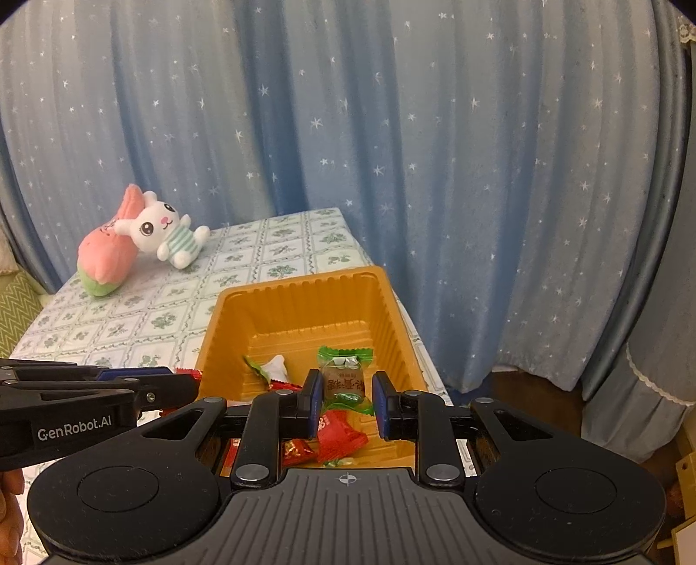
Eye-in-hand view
The estimated depth of the green candy seen at (343,378) from the camera is 141 mm.
A straight line from the floral tablecloth seen at (144,313) to the green candy seen at (343,378) would be 489 mm long.
From the viewpoint of this photo, the floral tablecloth seen at (144,313) is 484 mm away.
In this image, the depth of the surface at (528,400) is roughly 1081 mm.
Out of the surface at (557,167) and the surface at (215,455), closest to the camera is the surface at (215,455).
Seen from the camera, the surface at (148,134) lies at a depth of 685 mm.
The actual distance between the surface at (528,400) and the surface at (148,134) is close to 1552 mm.
